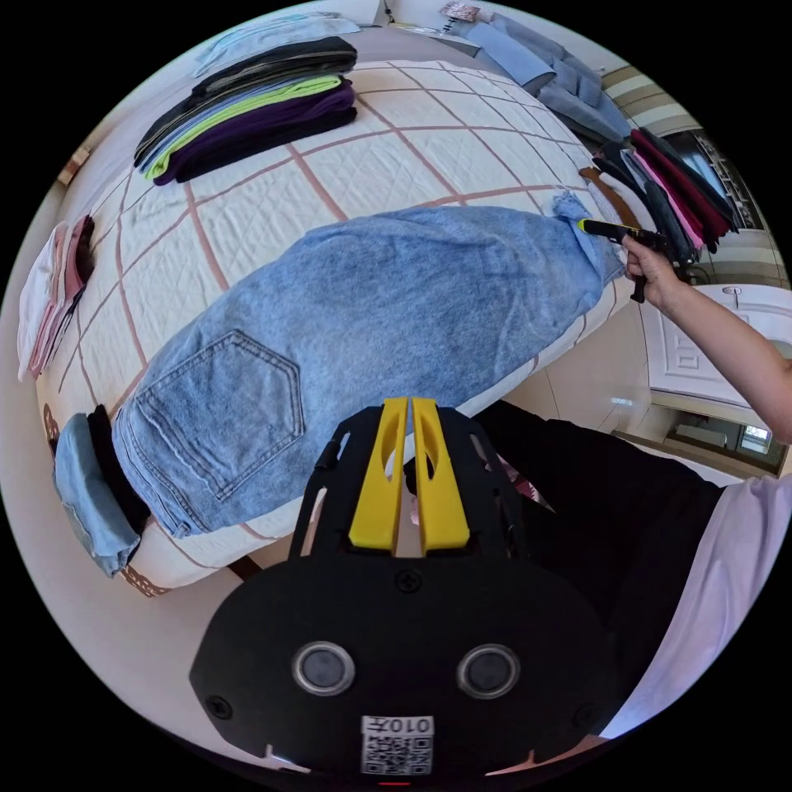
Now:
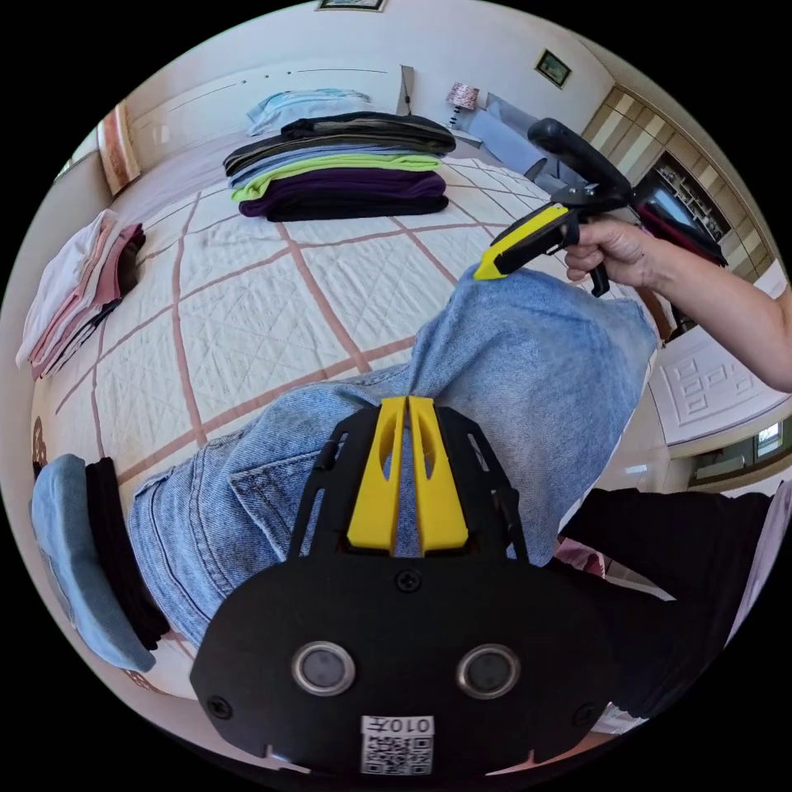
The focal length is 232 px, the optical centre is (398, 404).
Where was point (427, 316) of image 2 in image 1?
[288, 244]
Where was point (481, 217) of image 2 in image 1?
[401, 122]
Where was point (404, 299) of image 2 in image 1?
[272, 232]
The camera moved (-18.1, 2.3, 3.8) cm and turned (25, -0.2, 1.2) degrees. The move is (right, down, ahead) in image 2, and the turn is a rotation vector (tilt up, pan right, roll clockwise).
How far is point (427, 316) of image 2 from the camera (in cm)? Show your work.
Match in image 1: (288, 244)
Lens distortion: too large to triangulate
Depth ≈ 27.2 cm
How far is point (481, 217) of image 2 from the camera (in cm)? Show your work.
Match in image 1: (401, 122)
Lens distortion: too large to triangulate
Depth ≈ 39.4 cm
